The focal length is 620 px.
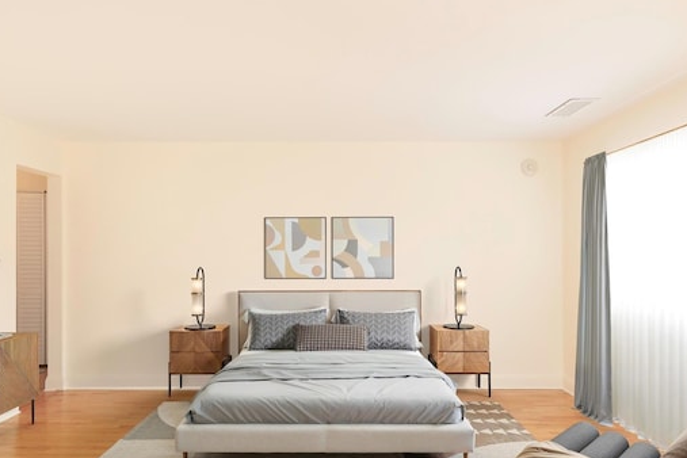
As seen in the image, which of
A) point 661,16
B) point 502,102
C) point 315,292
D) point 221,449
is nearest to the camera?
point 661,16

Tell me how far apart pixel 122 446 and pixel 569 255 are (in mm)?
4588

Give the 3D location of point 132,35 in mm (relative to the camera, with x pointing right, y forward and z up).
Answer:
(-1138, 3364, 1038)

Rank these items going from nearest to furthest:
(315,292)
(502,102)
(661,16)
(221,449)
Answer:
(661,16) → (221,449) → (502,102) → (315,292)

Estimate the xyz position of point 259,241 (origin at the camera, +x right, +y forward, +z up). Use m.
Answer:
(-0.89, 6.56, -0.14)

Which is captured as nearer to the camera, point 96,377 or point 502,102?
point 502,102

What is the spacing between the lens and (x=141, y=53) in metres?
3.67

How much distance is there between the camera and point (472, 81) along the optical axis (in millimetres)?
4336

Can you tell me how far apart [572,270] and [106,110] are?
4658mm

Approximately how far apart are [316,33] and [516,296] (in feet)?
13.6

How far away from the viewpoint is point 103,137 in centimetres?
629

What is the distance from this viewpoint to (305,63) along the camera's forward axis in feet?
12.7

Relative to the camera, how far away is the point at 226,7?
3008 millimetres

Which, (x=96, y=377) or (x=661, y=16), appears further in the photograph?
(x=96, y=377)

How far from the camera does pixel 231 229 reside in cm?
655

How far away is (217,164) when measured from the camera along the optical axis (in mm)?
6565

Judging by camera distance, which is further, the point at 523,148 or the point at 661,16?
the point at 523,148

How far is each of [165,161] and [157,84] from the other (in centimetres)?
229

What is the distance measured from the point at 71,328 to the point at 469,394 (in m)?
4.19

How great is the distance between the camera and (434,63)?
3.89m

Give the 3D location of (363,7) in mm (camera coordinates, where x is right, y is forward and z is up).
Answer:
(96, 3016, 1057)

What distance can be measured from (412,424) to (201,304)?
2988mm

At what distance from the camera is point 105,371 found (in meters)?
6.48
